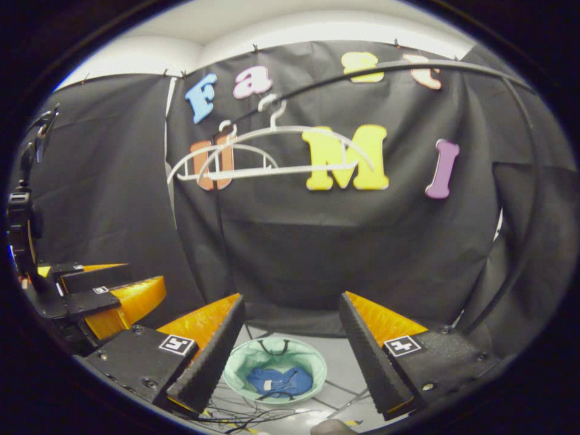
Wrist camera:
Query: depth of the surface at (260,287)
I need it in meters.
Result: I'd estimate 0.597 m.
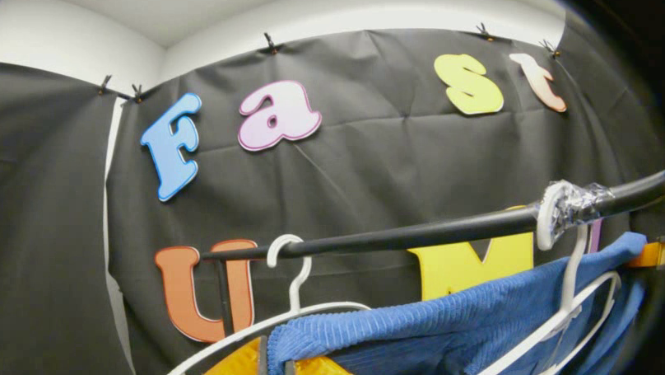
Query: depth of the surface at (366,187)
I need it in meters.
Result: I'd estimate 0.555 m.
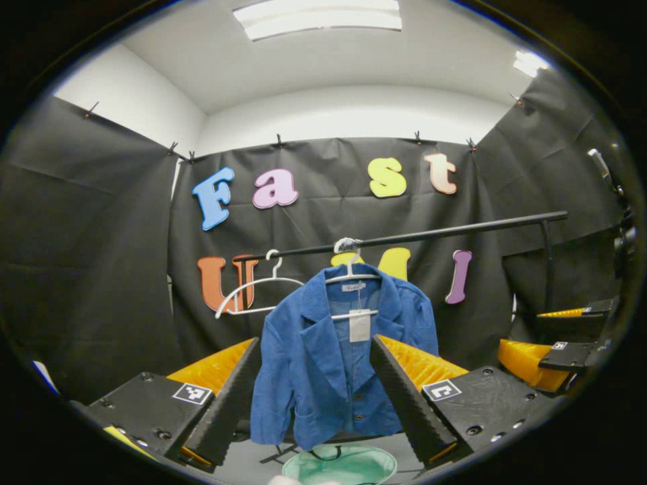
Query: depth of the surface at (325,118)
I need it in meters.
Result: I'd estimate 1.430 m.
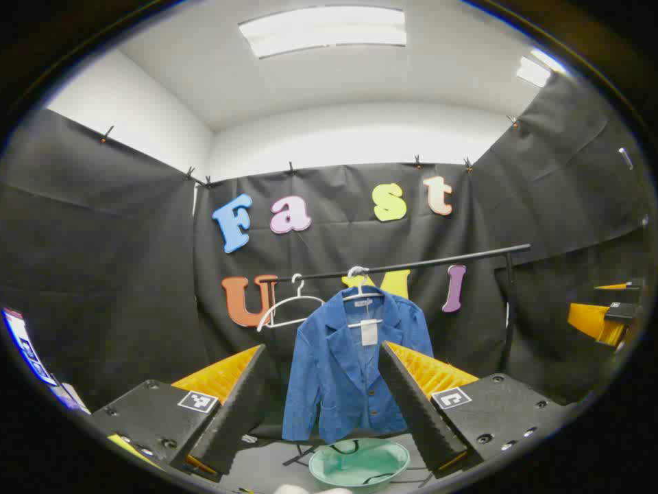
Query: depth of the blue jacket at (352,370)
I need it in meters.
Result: I'd estimate 0.537 m.
